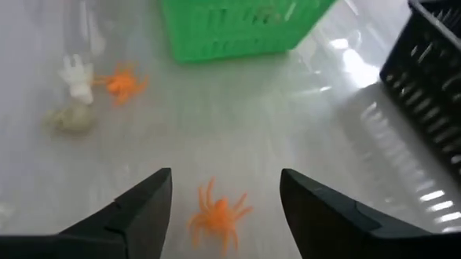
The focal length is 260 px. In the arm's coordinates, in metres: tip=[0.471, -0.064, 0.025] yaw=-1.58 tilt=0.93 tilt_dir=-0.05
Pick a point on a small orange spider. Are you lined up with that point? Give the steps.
Small orange spider: pixel (217, 218)
Spot straight below the gripper: (225, 202)
Gap right in the image ≈ -0.004 m
Gap up in the image ≈ -0.008 m
Image right, in the arm's axes = (cos(yaw), sin(yaw)) = (cos(-1.58), sin(-1.58)) = (-0.009, -1.000)
Image up, in the arm's axes = (-sin(yaw), cos(yaw)) = (1.000, -0.009)
Move = gap right · image right + gap up · image up = -0.004 · (-0.009, -1.000) + (-0.008) · (1.000, -0.009) = (-0.008, 0.004) m
Target = tip + move = (0.471, -0.064) + (-0.008, 0.004) = (0.463, -0.060) m
Length of the move = √((-0.008)² + 0.004²) = 0.009 m
Lined up (within 0.02 m)? 0.009 < 0.02, so yes
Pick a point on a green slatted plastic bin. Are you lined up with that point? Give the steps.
Green slatted plastic bin: pixel (219, 28)
Spot straight below the gripper: (225, 202)
Gap right in the image ≈ -0.005 m
Gap up in the image ≈ 0.089 m
Image right, in the arm's axes = (cos(yaw), sin(yaw)) = (cos(-1.58), sin(-1.58)) = (-0.009, -1.000)
Image up, in the arm's axes = (-sin(yaw), cos(yaw)) = (1.000, -0.009)
Move = gap right · image right + gap up · image up = -0.005 · (-0.009, -1.000) + 0.089 · (1.000, -0.009) = (0.089, 0.004) m
Target = tip + move = (0.471, -0.064) + (0.089, 0.004) = (0.560, -0.060) m
Length of the move = √(0.089² + 0.004²) = 0.089 m
Lined up (within 0.02 m)? 0.089 ≥ 0.02, so no
